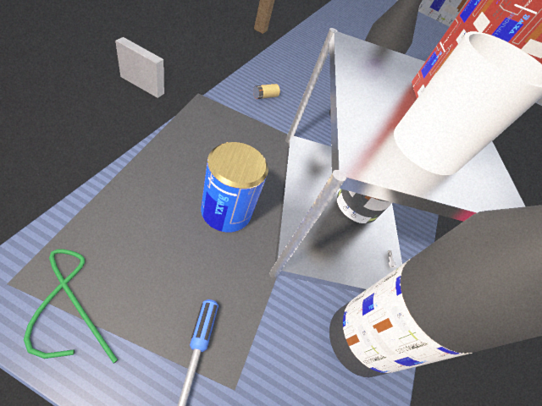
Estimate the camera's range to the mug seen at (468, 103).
Close to 23.5 centimeters.
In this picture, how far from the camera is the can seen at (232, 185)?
About 34.6 centimeters.
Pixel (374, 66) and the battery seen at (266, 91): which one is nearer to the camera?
Pixel (374, 66) is closer.
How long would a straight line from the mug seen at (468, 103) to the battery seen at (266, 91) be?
approx 44.4 centimeters
